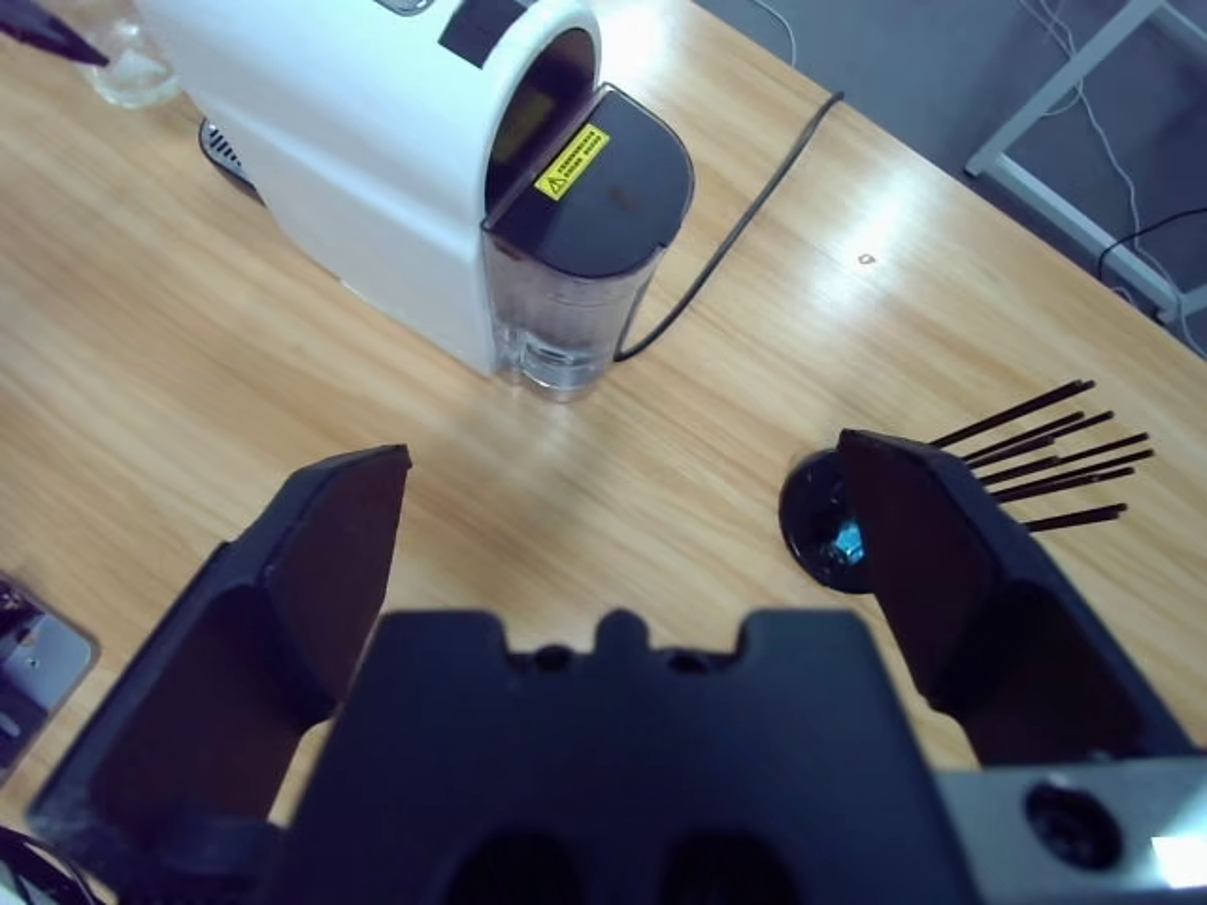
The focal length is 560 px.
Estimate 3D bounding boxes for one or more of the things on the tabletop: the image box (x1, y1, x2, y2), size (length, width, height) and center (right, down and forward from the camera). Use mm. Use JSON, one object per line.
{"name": "clear glass cup", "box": [487, 236, 664, 402], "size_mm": [78, 24, 158], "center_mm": [-26, -64, 338]}

